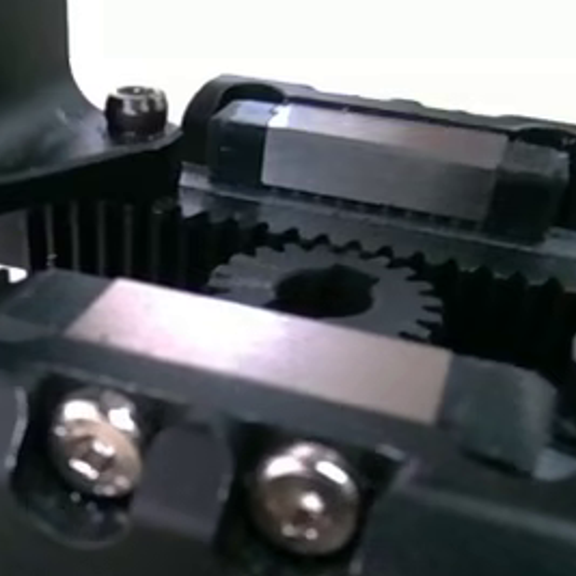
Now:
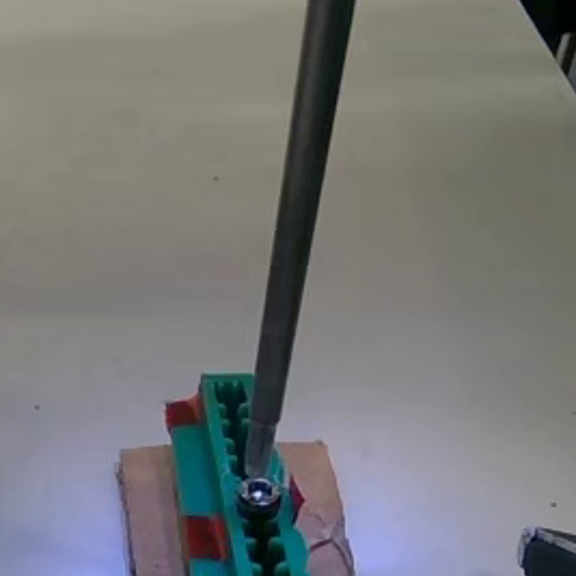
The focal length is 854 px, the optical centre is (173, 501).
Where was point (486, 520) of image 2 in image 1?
out of view
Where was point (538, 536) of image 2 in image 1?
out of view
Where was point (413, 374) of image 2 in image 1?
out of view
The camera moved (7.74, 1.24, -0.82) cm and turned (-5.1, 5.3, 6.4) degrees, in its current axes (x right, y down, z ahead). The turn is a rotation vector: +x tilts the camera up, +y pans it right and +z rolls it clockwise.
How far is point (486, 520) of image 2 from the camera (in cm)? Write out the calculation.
In image 1: out of view, so can't triangulate
Depth by eye ≈ 11.4 cm
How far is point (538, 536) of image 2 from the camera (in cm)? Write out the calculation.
In image 1: out of view, so can't triangulate
Depth by eye ≈ 9.9 cm
